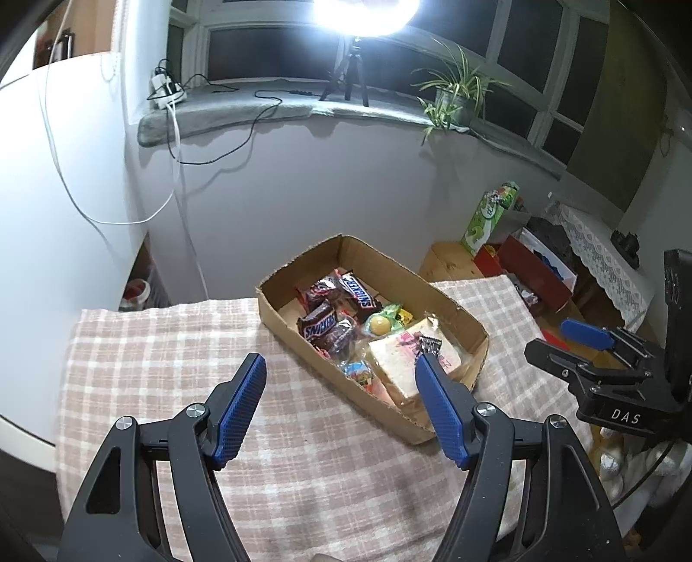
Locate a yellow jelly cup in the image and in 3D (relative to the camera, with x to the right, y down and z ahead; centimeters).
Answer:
(376, 324), at (4.7, 4.9, 34.2)

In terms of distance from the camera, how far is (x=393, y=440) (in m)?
0.258

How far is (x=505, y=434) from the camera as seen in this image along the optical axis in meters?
0.061

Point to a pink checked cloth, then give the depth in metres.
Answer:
[173, 355], 0.278 metres

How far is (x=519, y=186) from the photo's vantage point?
32.94 inches

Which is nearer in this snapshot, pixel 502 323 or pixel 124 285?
pixel 502 323

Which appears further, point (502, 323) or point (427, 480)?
point (502, 323)

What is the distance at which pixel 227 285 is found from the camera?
2.778 feet

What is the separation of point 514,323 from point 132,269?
0.978 meters

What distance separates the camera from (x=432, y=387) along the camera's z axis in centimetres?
9.5

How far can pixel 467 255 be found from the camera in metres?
0.947

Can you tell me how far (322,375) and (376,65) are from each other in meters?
1.383

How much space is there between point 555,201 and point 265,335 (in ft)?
4.420

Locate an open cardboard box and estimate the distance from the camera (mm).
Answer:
(472, 329), 320 mm

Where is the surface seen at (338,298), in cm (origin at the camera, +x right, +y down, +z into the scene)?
(-0.3, 1.5, 34.8)

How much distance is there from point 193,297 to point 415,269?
2.833 feet

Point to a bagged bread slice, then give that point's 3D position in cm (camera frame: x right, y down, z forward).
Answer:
[400, 361], at (6.7, 8.4, 28.6)

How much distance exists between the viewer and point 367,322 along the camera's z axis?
35.4 centimetres

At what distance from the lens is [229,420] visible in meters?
0.072

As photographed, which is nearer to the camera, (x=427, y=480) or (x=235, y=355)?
(x=427, y=480)

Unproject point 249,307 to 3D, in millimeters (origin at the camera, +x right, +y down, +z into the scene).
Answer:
(-126, 28, 352)
